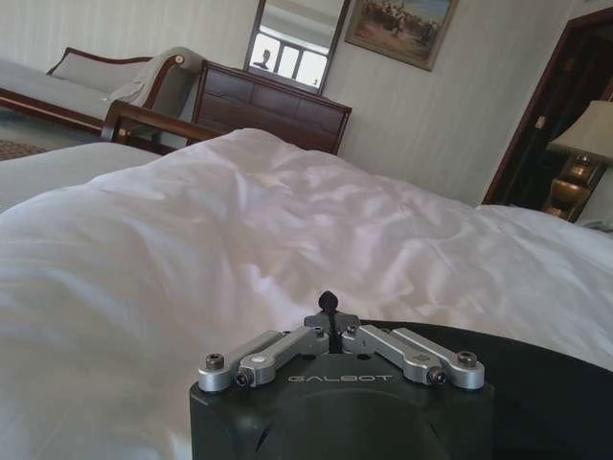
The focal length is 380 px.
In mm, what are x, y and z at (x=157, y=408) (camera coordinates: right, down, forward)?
(-73, 84, 181)

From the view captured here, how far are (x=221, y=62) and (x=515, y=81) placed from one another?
2559mm

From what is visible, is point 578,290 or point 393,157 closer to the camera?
point 578,290

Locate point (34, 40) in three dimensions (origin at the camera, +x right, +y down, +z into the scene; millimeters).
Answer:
(-2216, -1566, 3012)

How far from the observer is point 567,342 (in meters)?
0.449

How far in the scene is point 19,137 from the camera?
2.489 meters

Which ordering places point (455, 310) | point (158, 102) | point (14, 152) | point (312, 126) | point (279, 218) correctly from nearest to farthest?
point (455, 310), point (279, 218), point (14, 152), point (158, 102), point (312, 126)

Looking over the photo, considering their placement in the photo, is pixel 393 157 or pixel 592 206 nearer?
pixel 592 206

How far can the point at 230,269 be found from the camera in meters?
0.351

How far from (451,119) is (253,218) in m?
3.324

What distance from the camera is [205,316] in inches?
11.15

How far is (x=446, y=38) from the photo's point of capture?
3.168 meters

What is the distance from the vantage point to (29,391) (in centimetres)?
13.9

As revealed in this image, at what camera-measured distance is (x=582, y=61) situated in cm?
309.3

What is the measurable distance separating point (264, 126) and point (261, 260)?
2634 mm

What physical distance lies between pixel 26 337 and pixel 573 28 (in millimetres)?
4048

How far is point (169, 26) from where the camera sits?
3044 millimetres

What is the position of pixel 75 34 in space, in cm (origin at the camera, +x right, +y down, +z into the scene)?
(-188.8, -162.3, 301.5)

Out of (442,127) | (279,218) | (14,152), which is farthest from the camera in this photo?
(442,127)

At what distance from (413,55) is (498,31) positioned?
0.741 meters

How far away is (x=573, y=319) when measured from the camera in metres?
0.526

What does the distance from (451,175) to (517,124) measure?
0.732m
